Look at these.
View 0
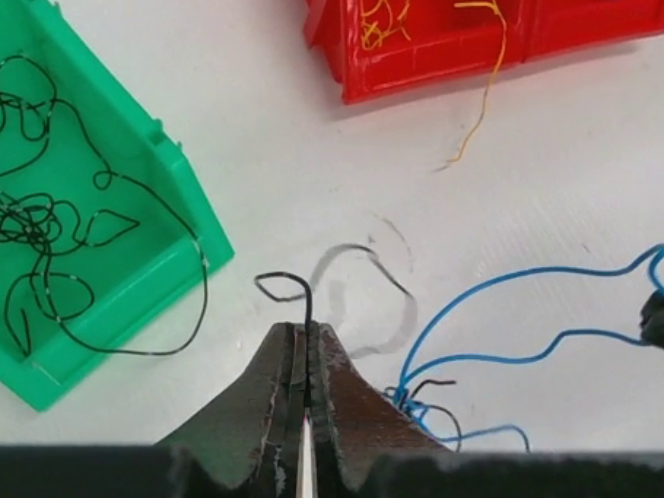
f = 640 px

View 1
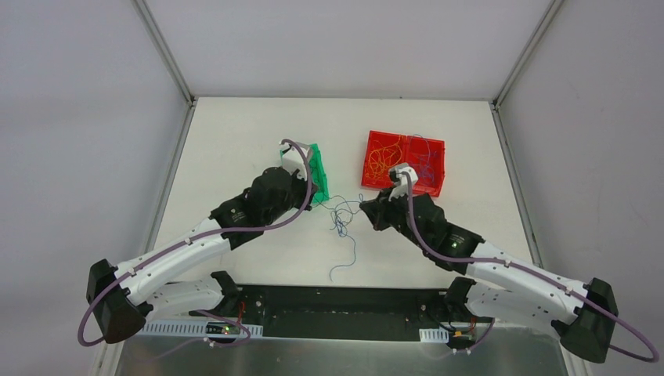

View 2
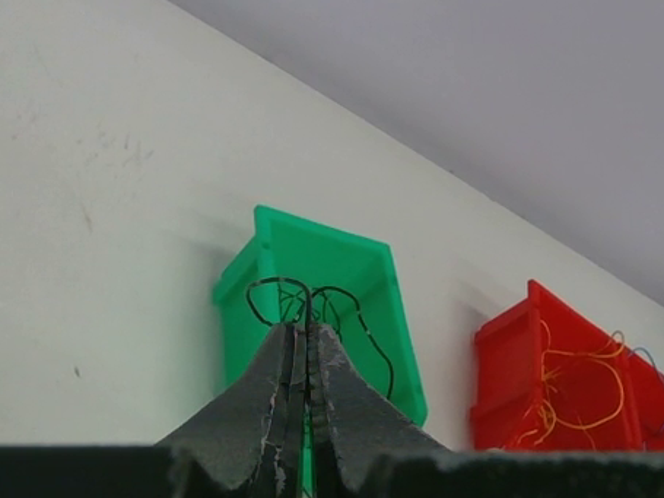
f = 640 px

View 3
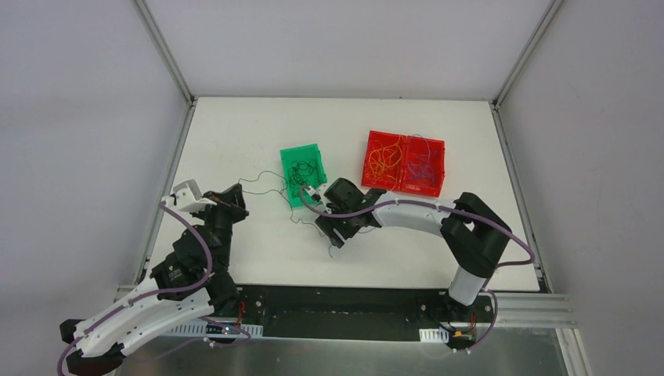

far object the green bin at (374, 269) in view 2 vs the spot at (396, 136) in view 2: the spot at (396, 136) in view 2
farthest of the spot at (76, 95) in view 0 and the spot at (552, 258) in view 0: the spot at (552, 258) in view 0
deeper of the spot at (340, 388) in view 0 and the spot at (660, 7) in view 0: the spot at (660, 7) in view 0
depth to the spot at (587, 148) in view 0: 43.0 cm
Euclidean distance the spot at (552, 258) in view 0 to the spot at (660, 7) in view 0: 18.5 cm
